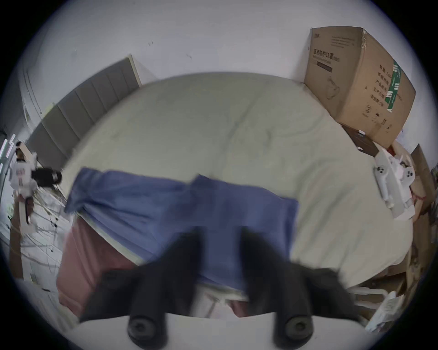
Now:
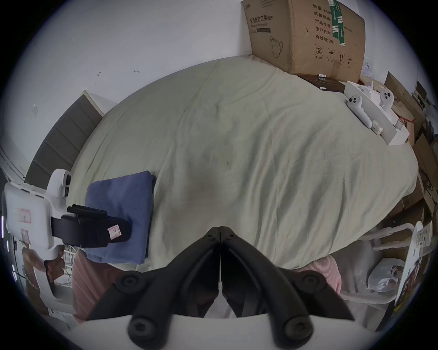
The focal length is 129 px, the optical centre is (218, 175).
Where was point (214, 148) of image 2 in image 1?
[261, 180]
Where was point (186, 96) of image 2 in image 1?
[238, 107]
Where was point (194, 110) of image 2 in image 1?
[246, 129]
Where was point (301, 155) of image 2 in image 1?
[328, 212]
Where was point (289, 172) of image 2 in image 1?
[315, 225]
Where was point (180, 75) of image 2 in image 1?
[231, 79]
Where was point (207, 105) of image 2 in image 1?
[259, 128]
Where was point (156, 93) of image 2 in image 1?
[204, 88]
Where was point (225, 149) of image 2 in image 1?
[271, 185]
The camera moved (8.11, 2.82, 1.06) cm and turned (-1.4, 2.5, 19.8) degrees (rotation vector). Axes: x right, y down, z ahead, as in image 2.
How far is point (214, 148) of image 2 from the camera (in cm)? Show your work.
In image 1: (261, 180)
Lens distortion: small
Without the rotation = (261, 180) rotated by (1.4, -2.5, -19.8) degrees = (254, 163)
Disparity in x = 254 - 214 = 40 px
Pixels from centre = 254 - 218 = 36 px
Depth = (focal length * move right - pixels from centre * move ahead) / disparity = (129 * 8.11 - 36 * 1.06) / 40 = (1046.19 - 38.16) / 40 = 1008.03 / 40 = 25.2 cm
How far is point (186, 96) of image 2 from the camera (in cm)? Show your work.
In image 1: (238, 107)
Lens distortion: too large to triangulate
Depth by eye ≈ 40.9 cm
